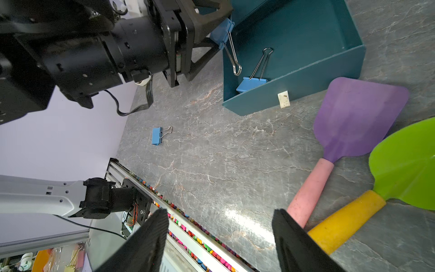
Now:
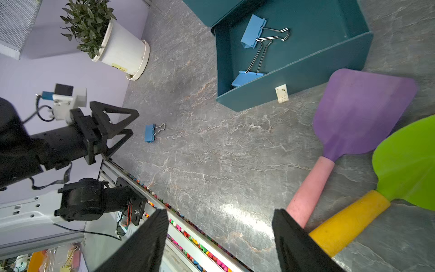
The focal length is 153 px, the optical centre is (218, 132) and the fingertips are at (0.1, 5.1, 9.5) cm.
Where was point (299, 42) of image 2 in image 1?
[299, 51]
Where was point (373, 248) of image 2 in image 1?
[371, 245]
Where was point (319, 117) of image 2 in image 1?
[319, 122]
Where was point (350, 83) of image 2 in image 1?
[347, 90]
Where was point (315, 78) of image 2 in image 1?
[315, 85]
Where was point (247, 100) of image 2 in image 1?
[252, 105]
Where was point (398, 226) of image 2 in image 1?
[393, 224]
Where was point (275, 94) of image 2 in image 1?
[278, 99]
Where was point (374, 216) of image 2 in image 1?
[371, 215]
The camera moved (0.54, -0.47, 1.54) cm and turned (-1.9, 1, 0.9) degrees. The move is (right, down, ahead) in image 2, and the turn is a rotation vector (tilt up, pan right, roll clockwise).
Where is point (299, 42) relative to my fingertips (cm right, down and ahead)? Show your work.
Same point in image 1: (299, 51)
Lens distortion: small
Corrected for the turn = (299, 51) rotated by (1.9, -1, -0.9) degrees = (296, 44)
Shift in x = 296 - 299 = -3 px, too small to triangulate
Depth by eye ≈ 24.1 cm
Right of the camera ≈ 12.8 cm
Down from the camera ≈ -13.2 cm
From the fingertips = (right, down, depth) - fingertips = (12.8, -13.2, 24.1) - (0.1, 5.1, 9.5) = (12.7, -18.3, 14.6) cm
Between the fingers? no
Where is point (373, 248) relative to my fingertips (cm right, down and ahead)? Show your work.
Same point in image 1: (371, 245)
Lens distortion: small
Corrected for the turn = (371, 245) rotated by (1.9, -1, -0.9) degrees = (364, 233)
Shift in y = 233 - 248 = -15 px
Pixels from centre = 233 - 132 = 101 px
Depth = (focal length × move down - pixels from centre × move ahead) / shift = (153 × (-0.47) - 101 × 1.54) / (-15) = (-71.91 - 155.54) / (-15) = -227.45 / (-15) = 15.2 cm
Right of the camera ≈ 15.5 cm
Down from the camera ≈ 10.8 cm
From the fingertips = (right, down, depth) - fingertips = (15.5, 10.8, 15.2) - (0.1, 5.1, 9.5) = (15.4, 5.7, 5.7) cm
Between the fingers? no
